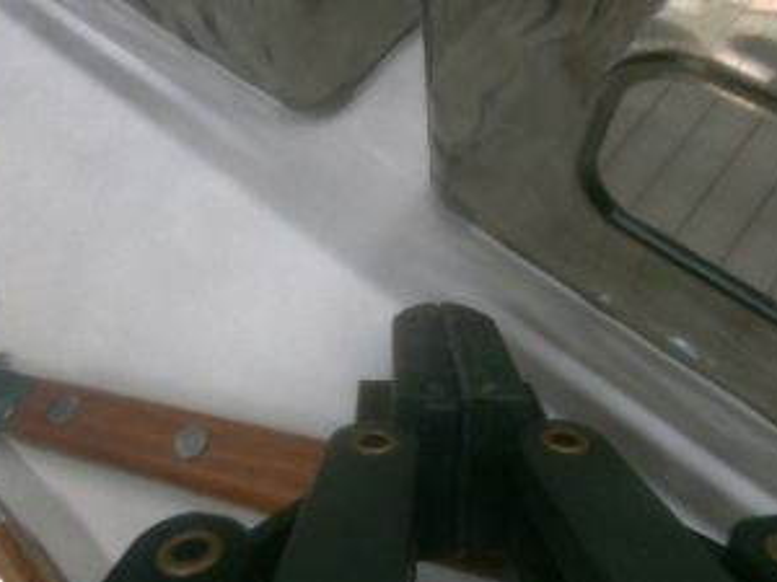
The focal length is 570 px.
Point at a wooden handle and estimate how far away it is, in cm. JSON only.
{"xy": [242, 461], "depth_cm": 9.9}
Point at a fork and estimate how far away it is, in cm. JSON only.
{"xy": [1, 578], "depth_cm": 9.4}
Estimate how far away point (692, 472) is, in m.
0.10
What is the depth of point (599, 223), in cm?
9.1
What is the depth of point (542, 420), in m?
0.08
